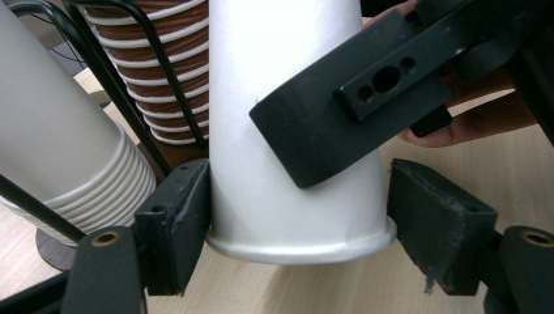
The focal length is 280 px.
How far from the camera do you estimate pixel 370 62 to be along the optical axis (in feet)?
0.198

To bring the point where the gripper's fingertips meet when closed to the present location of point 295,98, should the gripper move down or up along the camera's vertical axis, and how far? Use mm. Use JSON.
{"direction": "up", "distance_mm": 22}

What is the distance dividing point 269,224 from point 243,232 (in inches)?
0.45

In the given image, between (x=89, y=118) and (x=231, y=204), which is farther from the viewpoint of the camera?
(x=89, y=118)

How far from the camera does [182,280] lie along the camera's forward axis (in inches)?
2.78

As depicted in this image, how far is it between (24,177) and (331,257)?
149 mm

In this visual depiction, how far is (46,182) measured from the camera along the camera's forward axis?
142mm

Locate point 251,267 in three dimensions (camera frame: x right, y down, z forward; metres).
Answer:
(-0.016, 0.067, 0.173)

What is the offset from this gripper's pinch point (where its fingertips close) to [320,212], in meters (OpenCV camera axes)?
(0.004, 0.009, -0.028)

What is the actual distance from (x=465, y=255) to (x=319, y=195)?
0.127 feet

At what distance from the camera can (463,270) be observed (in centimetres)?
6.7

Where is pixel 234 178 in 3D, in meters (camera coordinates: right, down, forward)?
(-0.012, 0.006, 0.082)

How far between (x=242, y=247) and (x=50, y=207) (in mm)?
131

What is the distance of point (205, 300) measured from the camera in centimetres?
16.3

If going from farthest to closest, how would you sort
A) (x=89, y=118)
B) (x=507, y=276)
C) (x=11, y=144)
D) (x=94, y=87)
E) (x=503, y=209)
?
1. (x=94, y=87)
2. (x=503, y=209)
3. (x=89, y=118)
4. (x=11, y=144)
5. (x=507, y=276)

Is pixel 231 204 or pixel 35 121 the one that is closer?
pixel 231 204

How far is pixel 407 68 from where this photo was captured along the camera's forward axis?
0.207 feet

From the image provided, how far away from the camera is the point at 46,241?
0.189 m

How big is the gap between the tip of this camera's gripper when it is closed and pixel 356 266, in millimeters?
85

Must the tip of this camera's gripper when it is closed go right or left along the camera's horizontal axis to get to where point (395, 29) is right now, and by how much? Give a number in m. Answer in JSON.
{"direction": "right", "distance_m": 0.018}

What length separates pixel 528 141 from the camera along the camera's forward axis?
20.9 centimetres

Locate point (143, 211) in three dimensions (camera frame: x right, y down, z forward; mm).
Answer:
(-31, 12, 64)

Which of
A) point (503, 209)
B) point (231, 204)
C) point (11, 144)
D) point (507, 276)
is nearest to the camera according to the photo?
point (507, 276)

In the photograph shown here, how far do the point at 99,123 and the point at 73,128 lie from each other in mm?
17

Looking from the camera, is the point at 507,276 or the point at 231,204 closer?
the point at 507,276

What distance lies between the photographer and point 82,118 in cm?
15.0
